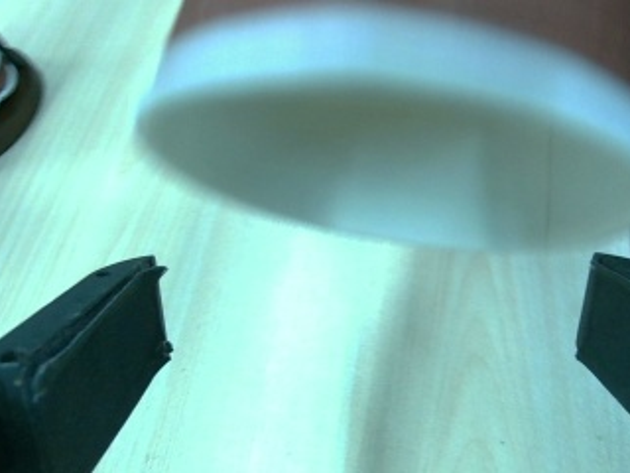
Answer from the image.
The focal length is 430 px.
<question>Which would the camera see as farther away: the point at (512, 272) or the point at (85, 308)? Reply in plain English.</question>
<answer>Probably the point at (512, 272).</answer>
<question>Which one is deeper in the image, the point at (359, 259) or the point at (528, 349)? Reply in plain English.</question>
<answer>The point at (359, 259) is further.</answer>
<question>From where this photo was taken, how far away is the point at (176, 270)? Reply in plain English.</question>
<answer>It's 21.0 centimeters away.</answer>
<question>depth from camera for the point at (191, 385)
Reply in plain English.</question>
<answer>It's 18.3 centimeters away.</answer>
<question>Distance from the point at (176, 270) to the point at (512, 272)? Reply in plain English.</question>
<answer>I'd say 15.5 centimeters.</answer>
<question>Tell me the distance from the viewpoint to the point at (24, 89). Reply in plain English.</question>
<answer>Its depth is about 27.7 centimeters.</answer>
